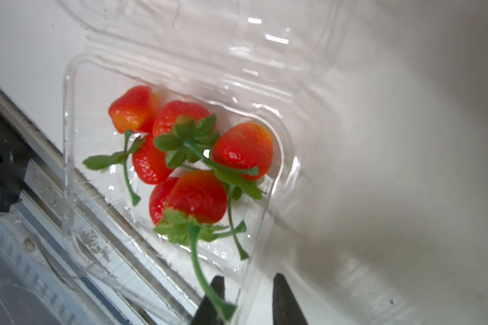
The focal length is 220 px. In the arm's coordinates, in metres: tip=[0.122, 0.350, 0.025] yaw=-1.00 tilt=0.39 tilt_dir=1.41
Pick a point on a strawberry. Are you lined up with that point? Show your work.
Strawberry: pixel (134, 109)
Going straight down, the gripper lands at: (253, 261)
Gap right in the picture ≈ -0.053 m
Gap up in the picture ≈ 0.073 m
Picture right, in the arm's axes = (cos(yaw), sin(yaw)) = (cos(-1.00), sin(-1.00)) = (0.540, -0.841)
Picture up, in the arm's axes = (-sin(yaw), cos(yaw)) = (0.841, 0.540)
Move = gap right × picture right + gap up × picture up = -0.053 × (0.540, -0.841) + 0.073 × (0.841, 0.540) = (0.033, 0.084) m
Target = tip + move = (0.122, 0.350) + (0.033, 0.084) = (0.155, 0.434) m
Distance to move = √(0.033² + 0.084²) = 0.090 m
Lined up (within 0.02 m)? 0.090 ≥ 0.02, so no
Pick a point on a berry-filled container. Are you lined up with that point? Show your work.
Berry-filled container: pixel (198, 120)
Going straight down, the gripper lands at: (253, 261)
Gap right in the picture ≈ -0.021 m
Gap up in the picture ≈ 0.068 m
Picture right, in the arm's axes = (cos(yaw), sin(yaw)) = (cos(-1.00), sin(-1.00)) = (0.540, -0.841)
Picture up, in the arm's axes = (-sin(yaw), cos(yaw)) = (0.841, 0.540)
Move = gap right × picture right + gap up × picture up = -0.021 × (0.540, -0.841) + 0.068 × (0.841, 0.540) = (0.046, 0.054) m
Target = tip + move = (0.122, 0.350) + (0.046, 0.054) = (0.168, 0.404) m
Distance to move = √(0.046² + 0.054²) = 0.071 m
Lined up (within 0.02 m)? 0.071 ≥ 0.02, so no
